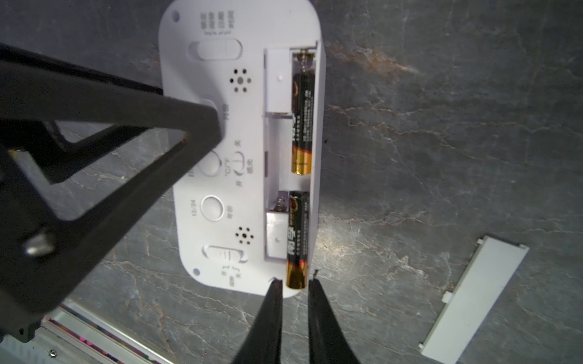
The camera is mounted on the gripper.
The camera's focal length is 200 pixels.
Operator: need to line the fingers up with the white alarm at <249, 195>, which way, left or right?
1. right
2. left
Robot: 2
Operator: The thin white cover strip at <473, 299> sideways from the fingers: how far?
1. 12.0 cm right
2. 12.0 cm left
Robot: 1
Operator: From the fingertips, how far forward (along the gripper axis) is the white alarm at <249, 195>?
1. 2.4 cm
2. 4.4 cm
Robot: 1
Operator: How far to go forward till I'm level with the thin white cover strip at <473, 299>?
1. 2.7 cm
2. 1.6 cm
3. 7.6 cm
4. 4.5 cm
Robot: 1
Operator: wrist view, how much up or down to line the jaws with the white alarm at <249, 195>?
1. 3.5 cm up
2. 3.5 cm down
Robot: 1
